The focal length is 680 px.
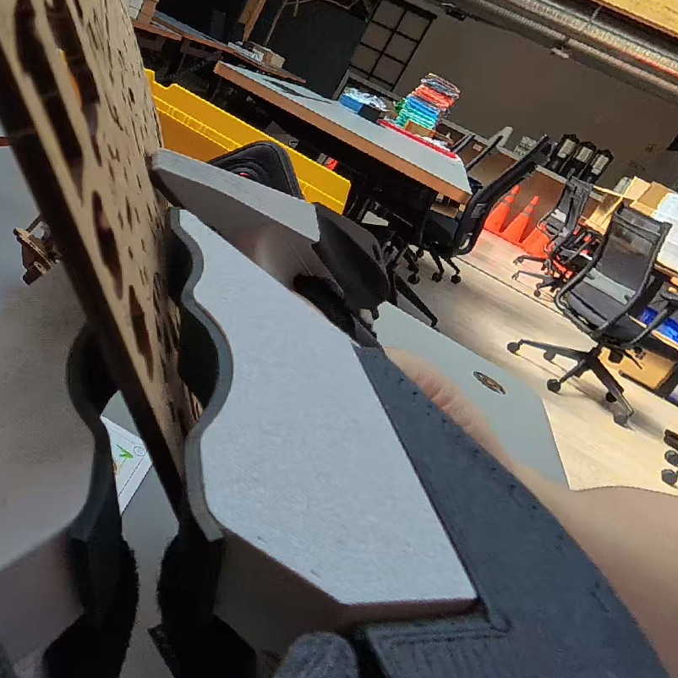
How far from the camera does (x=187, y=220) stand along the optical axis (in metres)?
0.12

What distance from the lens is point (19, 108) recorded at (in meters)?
0.06

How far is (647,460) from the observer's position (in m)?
3.83

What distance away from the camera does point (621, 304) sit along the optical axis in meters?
3.97

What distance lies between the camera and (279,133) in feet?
6.41

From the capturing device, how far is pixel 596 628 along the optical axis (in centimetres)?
7.3

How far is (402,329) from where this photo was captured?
0.77m
